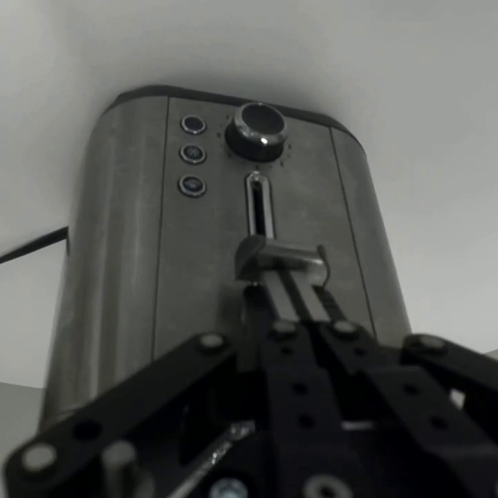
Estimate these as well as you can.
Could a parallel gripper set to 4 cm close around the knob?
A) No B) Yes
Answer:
B) Yes
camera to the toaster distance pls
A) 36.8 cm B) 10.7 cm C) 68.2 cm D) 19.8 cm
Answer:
D) 19.8 cm
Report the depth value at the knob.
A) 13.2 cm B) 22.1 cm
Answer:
B) 22.1 cm
